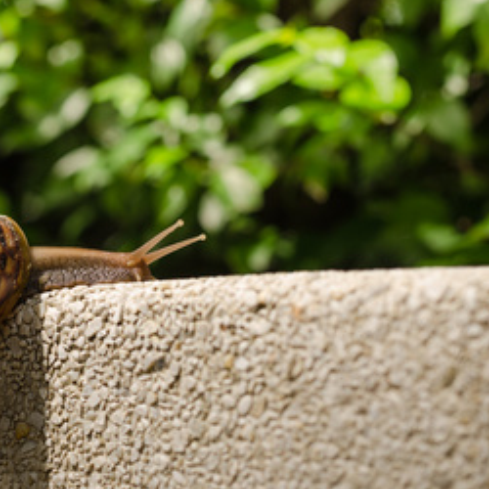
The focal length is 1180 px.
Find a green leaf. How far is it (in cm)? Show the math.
Location: (263, 79)
Edges: (220, 100), (304, 55)
Size in the image = √((304 - 220)² + (100 - 55)²) = 95 px
Actual size ≈ 4.5 cm
Depth = focal length × actual size / size in the image = 1180 × 4.5 / 95 = 55.9 cm
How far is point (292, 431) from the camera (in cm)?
39.8
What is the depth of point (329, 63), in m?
0.566
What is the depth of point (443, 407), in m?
0.377
